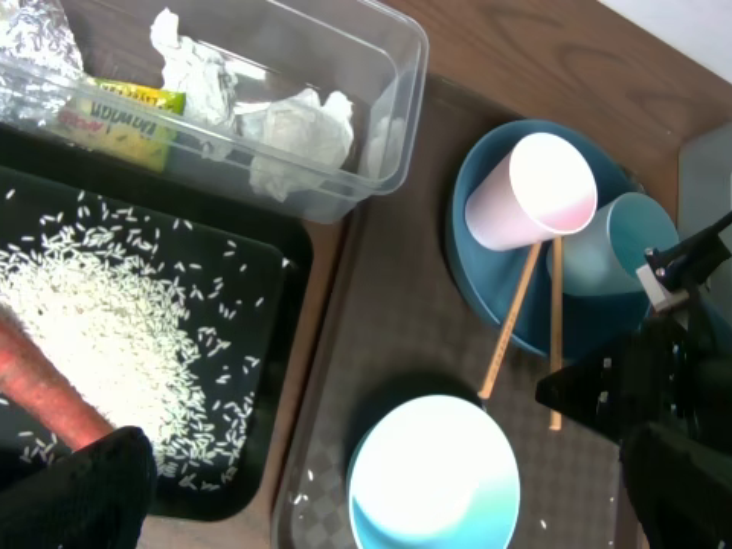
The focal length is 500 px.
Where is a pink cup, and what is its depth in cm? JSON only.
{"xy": [531, 203], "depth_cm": 35.4}
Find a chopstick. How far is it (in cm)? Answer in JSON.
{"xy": [522, 290], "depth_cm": 38.9}
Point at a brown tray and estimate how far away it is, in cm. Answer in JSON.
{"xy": [406, 342], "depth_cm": 37.8}
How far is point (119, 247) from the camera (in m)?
0.318
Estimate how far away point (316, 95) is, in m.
0.377
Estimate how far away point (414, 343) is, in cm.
38.0
